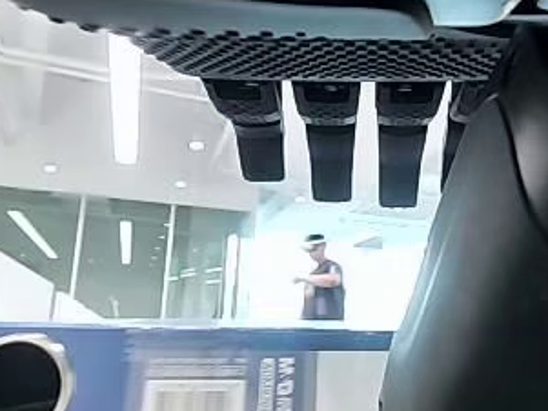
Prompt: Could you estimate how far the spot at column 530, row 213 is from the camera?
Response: 6.1 centimetres

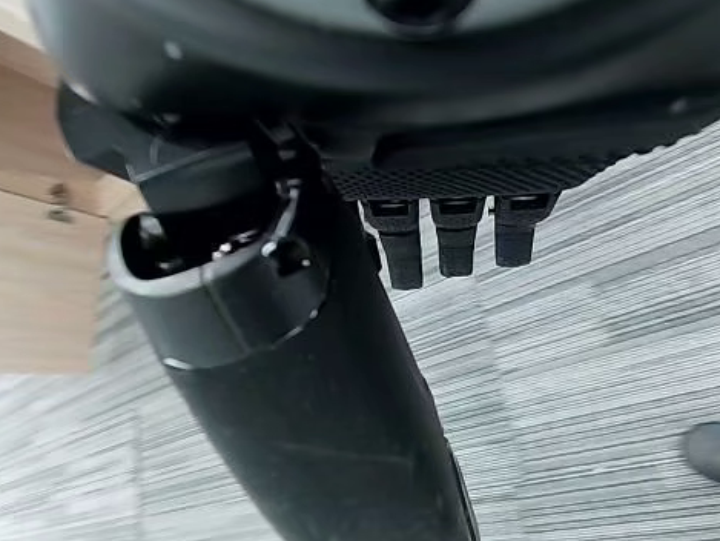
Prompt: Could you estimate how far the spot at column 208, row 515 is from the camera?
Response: 104.2 centimetres

